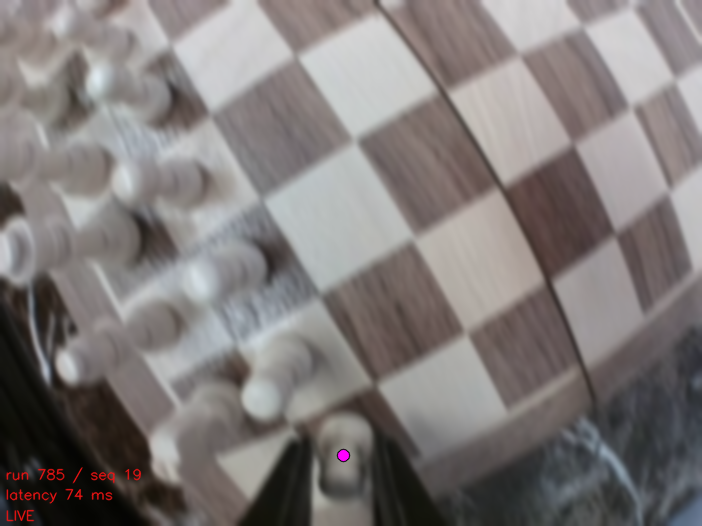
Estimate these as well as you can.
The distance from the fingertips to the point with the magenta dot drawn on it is 5 millimeters.
